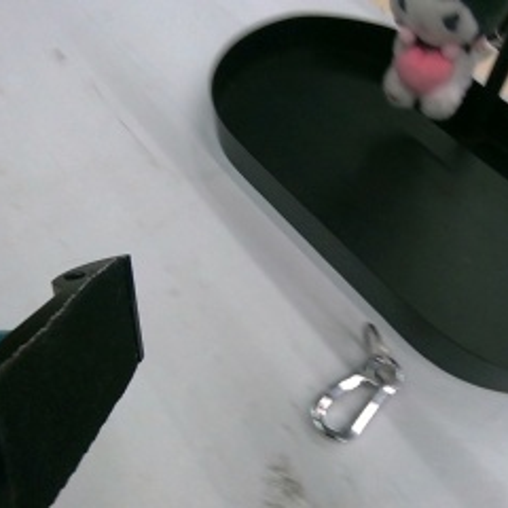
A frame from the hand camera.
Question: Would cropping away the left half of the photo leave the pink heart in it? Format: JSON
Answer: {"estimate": "yes"}

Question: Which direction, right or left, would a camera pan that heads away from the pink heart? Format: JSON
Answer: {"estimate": "left"}

